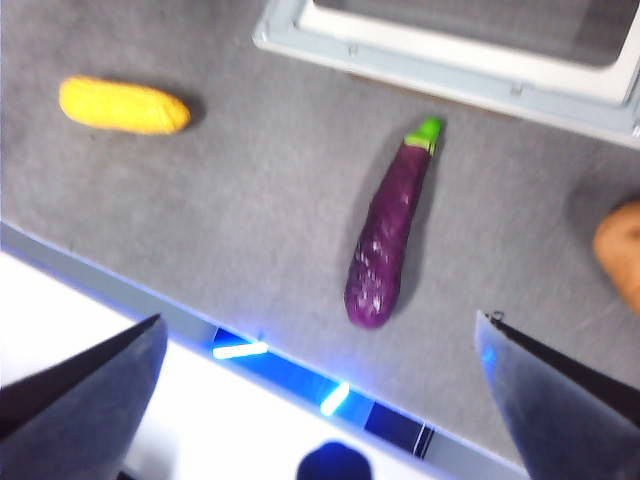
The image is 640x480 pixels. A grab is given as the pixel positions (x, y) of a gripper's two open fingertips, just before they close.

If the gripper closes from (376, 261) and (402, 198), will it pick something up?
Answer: No

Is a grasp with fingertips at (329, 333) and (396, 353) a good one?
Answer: No

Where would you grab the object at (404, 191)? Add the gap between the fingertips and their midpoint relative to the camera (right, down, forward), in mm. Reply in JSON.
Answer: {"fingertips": [[358, 213], [427, 228]], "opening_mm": 55, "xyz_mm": [51, -14, 355]}

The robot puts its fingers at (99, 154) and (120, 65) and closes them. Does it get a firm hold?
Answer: Yes

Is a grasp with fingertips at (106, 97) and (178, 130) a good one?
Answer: No

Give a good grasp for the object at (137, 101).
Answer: [[126, 144], [141, 81]]

